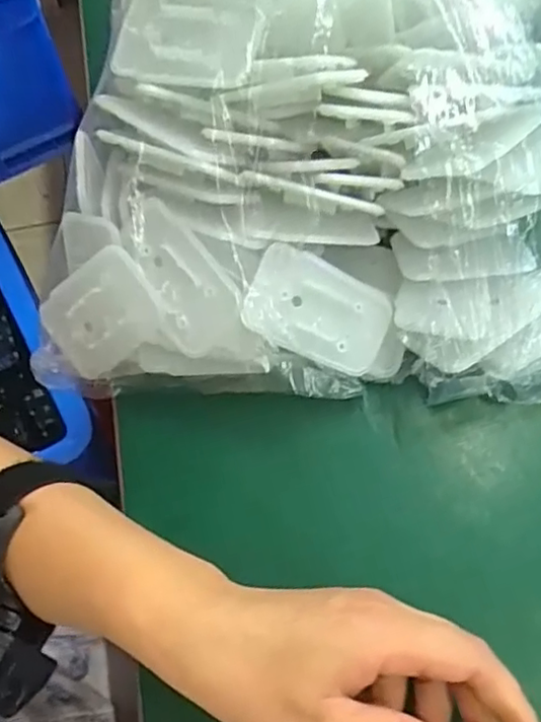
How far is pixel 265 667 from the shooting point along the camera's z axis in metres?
0.204

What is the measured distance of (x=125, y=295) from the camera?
30.9 cm

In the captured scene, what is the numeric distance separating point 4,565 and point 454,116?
264 mm

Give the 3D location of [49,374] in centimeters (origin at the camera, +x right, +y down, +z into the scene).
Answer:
(-11.1, 0.9, 33.0)

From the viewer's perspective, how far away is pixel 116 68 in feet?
1.011

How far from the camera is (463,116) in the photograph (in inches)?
10.90

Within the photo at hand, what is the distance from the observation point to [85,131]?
324mm

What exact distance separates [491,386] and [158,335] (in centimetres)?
16.2

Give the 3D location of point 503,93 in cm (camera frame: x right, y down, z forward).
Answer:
(9.9, -11.2, 28.1)

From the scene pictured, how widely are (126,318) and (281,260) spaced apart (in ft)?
0.260

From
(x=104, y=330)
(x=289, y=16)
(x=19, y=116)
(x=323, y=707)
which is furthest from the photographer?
(x=19, y=116)

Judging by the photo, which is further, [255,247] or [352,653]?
[255,247]

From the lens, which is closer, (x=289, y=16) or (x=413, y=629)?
(x=413, y=629)

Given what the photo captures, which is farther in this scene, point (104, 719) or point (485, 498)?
point (104, 719)

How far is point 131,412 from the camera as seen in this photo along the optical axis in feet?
1.089

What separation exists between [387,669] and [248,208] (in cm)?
21.5

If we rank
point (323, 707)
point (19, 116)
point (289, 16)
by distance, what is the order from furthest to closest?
point (19, 116)
point (289, 16)
point (323, 707)

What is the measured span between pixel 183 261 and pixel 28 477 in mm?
120

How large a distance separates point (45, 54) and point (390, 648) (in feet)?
1.570

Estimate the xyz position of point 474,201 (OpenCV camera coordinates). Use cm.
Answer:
(9.3, -7.1, 29.4)

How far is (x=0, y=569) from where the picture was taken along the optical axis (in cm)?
25.8

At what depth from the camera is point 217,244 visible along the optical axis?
0.308 metres

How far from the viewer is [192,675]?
0.209m
